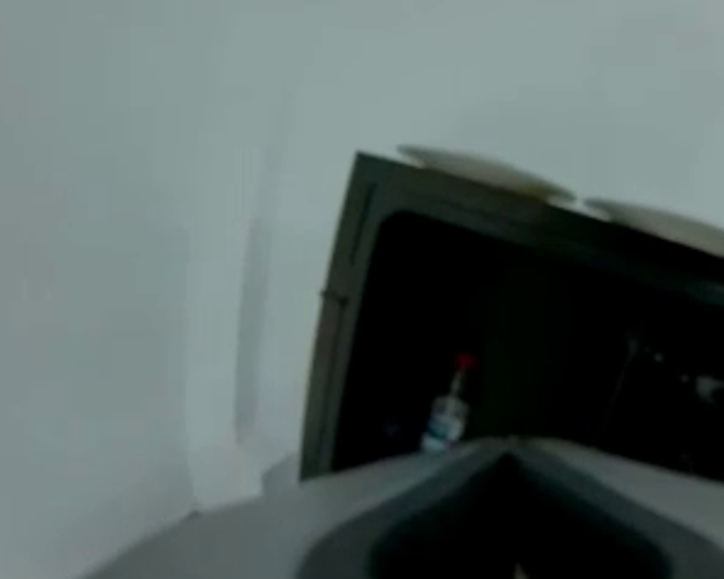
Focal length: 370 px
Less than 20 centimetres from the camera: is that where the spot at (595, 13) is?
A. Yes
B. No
B. No
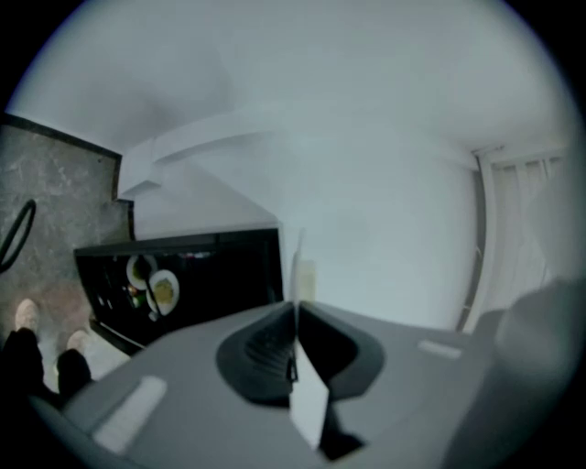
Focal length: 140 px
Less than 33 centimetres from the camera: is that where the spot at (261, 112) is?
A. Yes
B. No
B. No
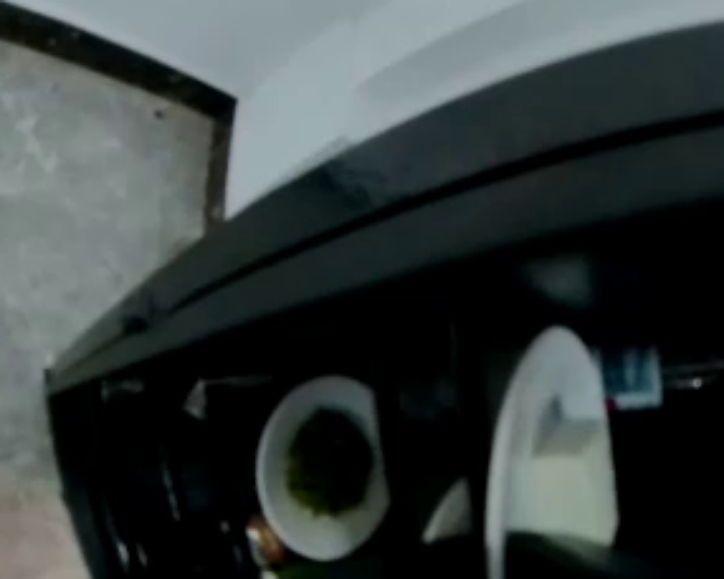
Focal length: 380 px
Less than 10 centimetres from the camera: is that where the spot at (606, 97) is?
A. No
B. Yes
B. Yes
